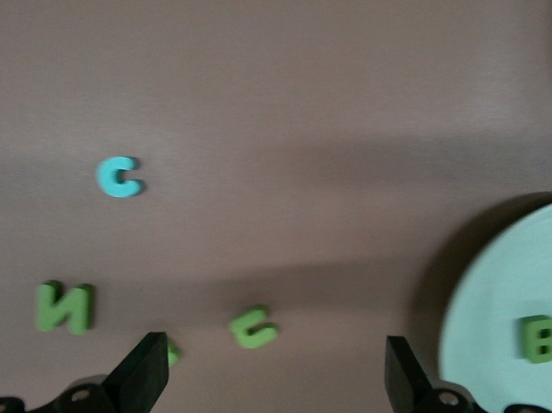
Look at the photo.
Quick one: is the curved green letter located at (253, 328) under 4.7 centimetres wide? Format: JSON
Answer: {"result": true}
How far off is the curved green letter located at (253, 328) from whoever took this picture, in centimetres? Format: JSON
Answer: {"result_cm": 24.8}
